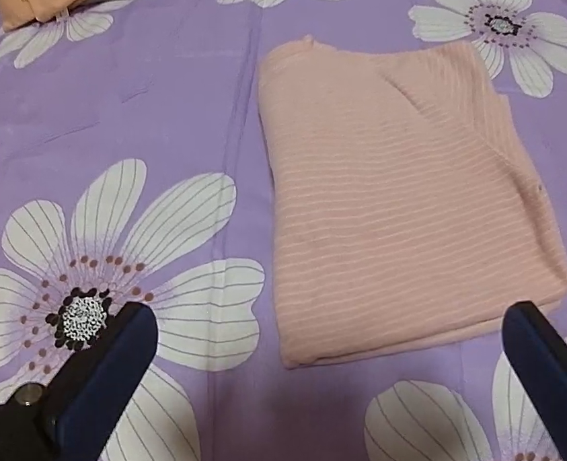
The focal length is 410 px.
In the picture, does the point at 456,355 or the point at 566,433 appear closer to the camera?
the point at 566,433

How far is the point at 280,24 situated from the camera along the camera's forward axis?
1.331 ft

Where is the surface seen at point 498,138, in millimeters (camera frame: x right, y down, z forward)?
(158, -66, 269)

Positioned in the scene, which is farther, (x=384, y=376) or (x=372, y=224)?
(x=372, y=224)

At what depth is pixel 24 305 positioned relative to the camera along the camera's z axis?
253 millimetres

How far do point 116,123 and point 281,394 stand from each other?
26.6 cm

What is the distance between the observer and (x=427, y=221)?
0.876 feet

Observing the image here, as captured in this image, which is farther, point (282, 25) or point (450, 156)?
point (282, 25)

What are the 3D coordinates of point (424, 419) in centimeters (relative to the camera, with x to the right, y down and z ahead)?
(7.6, 11.0, 20.8)

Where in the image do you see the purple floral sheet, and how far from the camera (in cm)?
(64, 125), 34.5 cm

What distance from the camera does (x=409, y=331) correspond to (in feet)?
0.771

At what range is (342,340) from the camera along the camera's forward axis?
23.5 centimetres

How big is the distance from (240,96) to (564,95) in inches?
12.90

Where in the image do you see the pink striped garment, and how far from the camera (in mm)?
(401, 206), 274 mm

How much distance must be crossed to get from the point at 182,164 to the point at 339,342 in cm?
17.8

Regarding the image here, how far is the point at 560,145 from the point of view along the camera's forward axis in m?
0.304

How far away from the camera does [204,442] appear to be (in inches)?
8.30

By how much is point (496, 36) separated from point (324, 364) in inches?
15.88

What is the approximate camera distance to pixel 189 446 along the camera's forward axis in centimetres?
20.9
